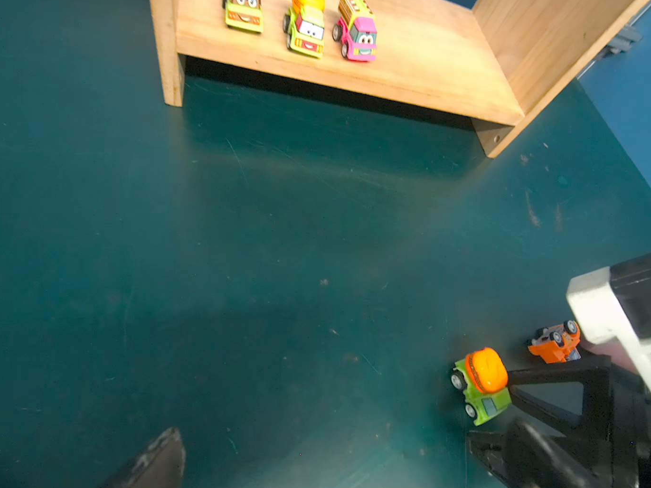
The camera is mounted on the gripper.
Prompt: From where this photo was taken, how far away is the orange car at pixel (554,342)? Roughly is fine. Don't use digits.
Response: Twenty-nine centimetres

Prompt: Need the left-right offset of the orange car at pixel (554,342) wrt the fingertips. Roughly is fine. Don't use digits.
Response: Twenty centimetres right

